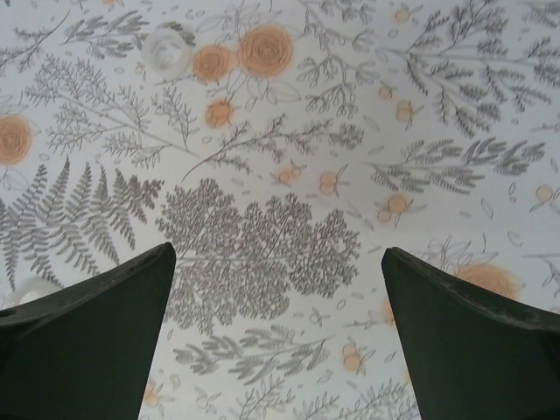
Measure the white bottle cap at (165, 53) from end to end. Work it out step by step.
Physical size ≈ 3.2 cm
Opposite edges: (154, 70), (178, 35)
Size in pixels = √((178 − 154)² + (70 − 35)²) = 42 px
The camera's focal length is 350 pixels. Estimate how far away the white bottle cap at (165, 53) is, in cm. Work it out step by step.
Depth = focal length × physical size / size in pixels = 350 × 3.2 / 42 = 26.7 cm
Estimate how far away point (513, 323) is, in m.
0.07
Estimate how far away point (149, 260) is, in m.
0.12
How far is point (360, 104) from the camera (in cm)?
23.4
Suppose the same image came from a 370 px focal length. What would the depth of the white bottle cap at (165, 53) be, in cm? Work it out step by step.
Depth = focal length × physical size / size in pixels = 370 × 3.2 / 42 = 28.2 cm
